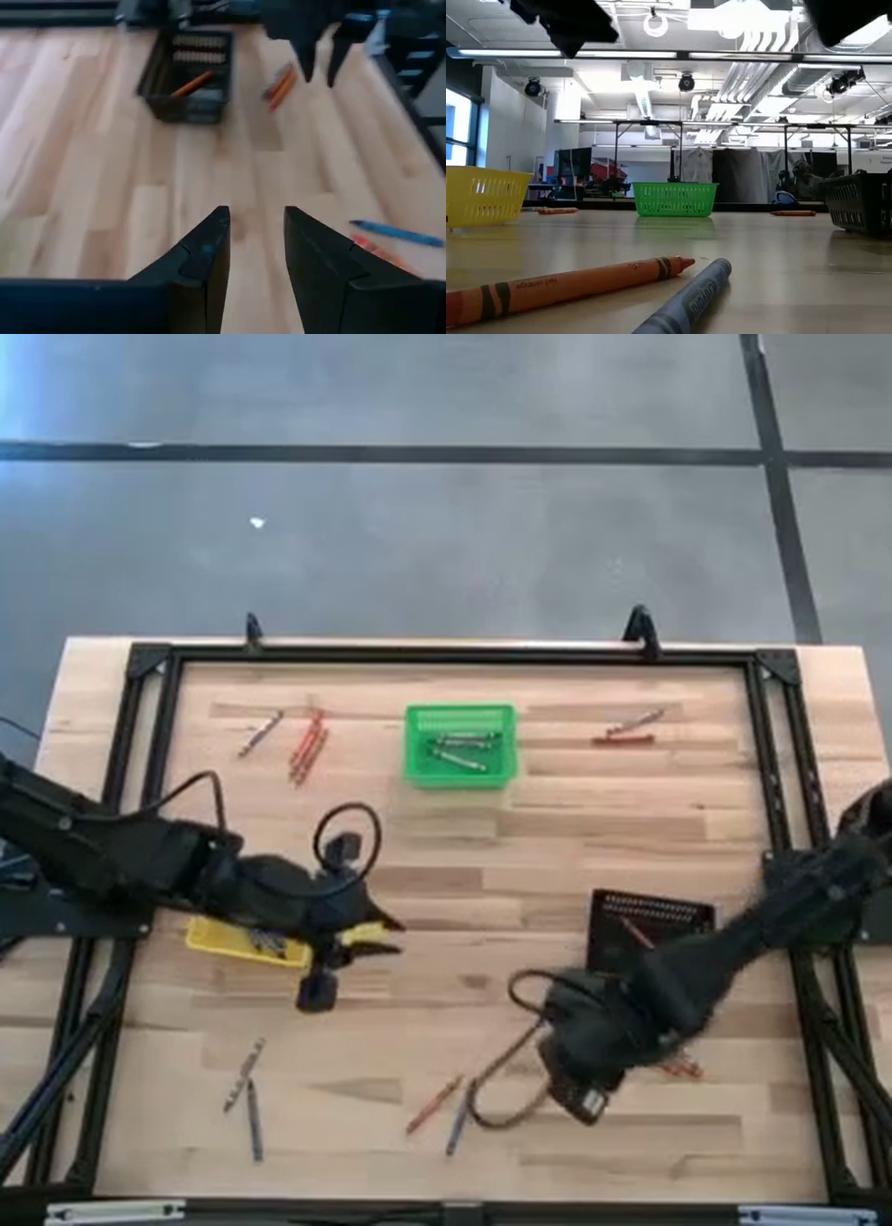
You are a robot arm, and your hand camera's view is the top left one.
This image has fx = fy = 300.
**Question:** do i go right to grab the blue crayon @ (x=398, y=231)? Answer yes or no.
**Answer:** yes

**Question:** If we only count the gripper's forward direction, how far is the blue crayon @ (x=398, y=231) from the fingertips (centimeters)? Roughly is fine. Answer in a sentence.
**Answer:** Ignoring sideways offset, the blue crayon @ (x=398, y=231) is ahead of the fingertips along the gripper's pointing direction by 17 cm.

